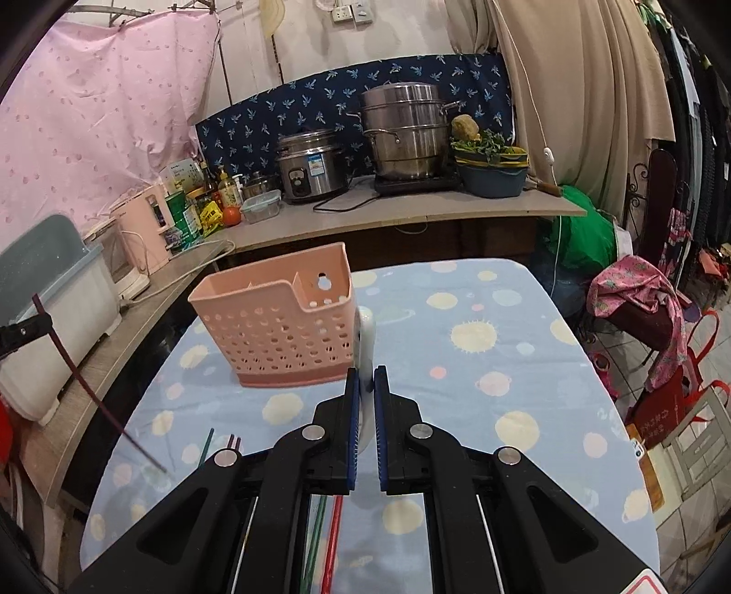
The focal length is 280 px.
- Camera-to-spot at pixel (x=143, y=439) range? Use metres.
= 0.285
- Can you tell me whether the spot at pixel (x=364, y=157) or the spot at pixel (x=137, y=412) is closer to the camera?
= spot at pixel (x=137, y=412)
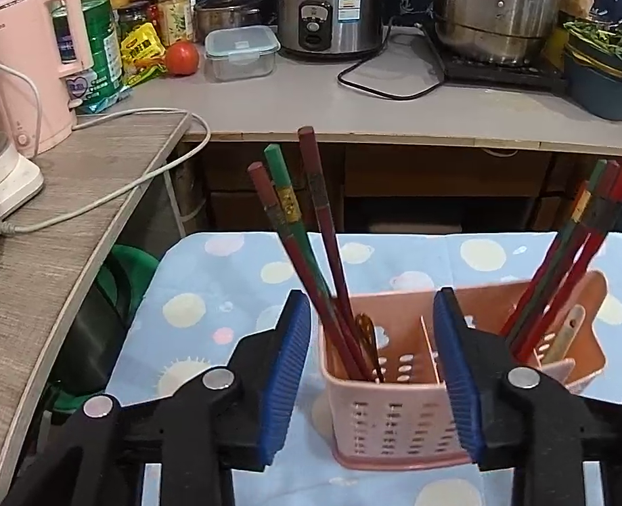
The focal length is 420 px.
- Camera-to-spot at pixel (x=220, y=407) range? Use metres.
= 0.082
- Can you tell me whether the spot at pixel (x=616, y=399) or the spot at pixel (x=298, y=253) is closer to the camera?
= spot at pixel (x=298, y=253)
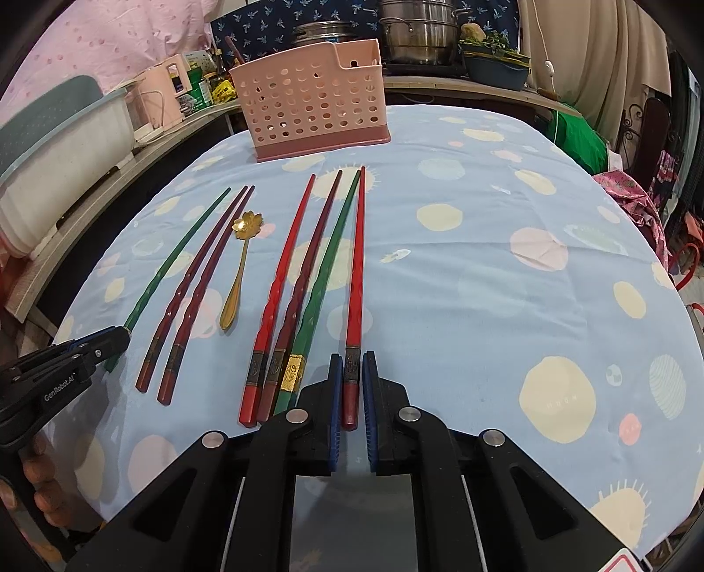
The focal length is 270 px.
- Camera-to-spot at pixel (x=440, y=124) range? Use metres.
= 0.349
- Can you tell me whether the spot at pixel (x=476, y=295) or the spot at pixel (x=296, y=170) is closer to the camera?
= spot at pixel (x=476, y=295)
